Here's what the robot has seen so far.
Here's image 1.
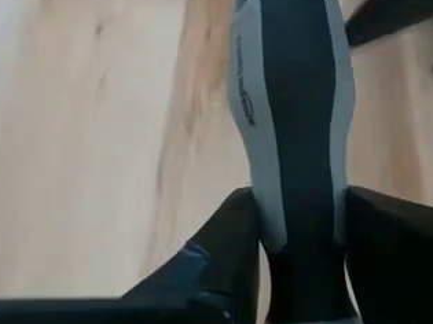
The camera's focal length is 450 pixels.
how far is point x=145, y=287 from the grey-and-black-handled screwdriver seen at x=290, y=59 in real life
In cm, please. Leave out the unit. 5.2
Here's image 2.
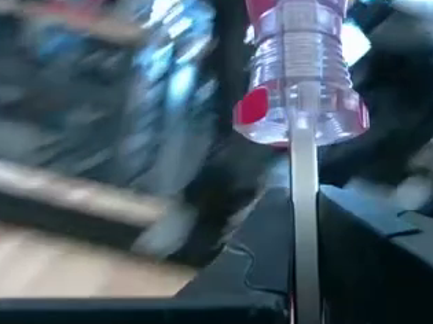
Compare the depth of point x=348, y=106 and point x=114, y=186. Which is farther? point x=114, y=186
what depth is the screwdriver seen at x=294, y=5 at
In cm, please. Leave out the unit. 10.0
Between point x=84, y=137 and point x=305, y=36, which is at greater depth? point x=84, y=137
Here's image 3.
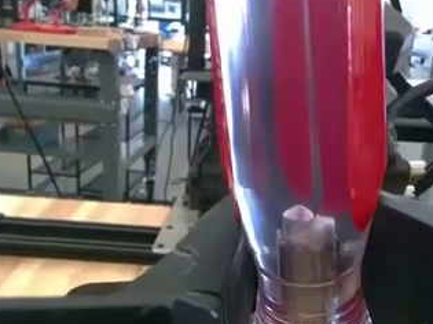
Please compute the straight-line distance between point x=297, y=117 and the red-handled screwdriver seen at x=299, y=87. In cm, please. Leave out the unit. 0.5
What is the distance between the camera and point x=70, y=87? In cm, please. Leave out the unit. 249.3
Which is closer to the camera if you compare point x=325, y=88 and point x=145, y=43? point x=325, y=88
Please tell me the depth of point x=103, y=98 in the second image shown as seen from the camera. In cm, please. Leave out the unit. 225.3
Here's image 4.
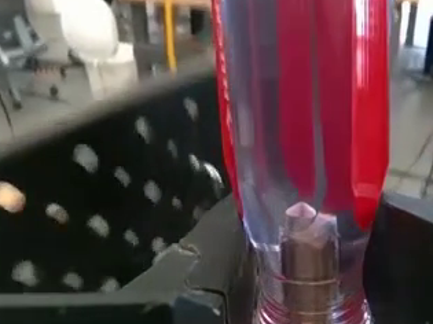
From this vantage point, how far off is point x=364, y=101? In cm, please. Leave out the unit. 7.0
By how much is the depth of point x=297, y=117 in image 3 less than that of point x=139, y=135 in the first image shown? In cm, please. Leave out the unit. 16.9
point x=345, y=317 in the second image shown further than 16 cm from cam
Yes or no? No
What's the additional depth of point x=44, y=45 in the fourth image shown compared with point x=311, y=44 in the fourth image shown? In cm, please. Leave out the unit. 344.8
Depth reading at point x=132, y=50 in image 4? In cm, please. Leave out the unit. 261.9
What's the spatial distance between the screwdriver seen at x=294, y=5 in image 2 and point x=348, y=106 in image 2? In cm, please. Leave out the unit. 2.7
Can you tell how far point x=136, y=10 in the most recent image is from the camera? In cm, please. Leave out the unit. 248.1
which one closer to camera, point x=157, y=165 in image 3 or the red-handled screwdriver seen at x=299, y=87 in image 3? red-handled screwdriver seen at x=299, y=87 in image 3
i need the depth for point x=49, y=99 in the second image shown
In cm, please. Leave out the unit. 232.8
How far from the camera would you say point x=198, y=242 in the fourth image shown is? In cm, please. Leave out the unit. 7.6
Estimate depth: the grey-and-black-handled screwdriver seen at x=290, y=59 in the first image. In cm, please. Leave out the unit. 8.9
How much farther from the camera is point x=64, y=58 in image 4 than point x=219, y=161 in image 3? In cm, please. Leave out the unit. 303.2
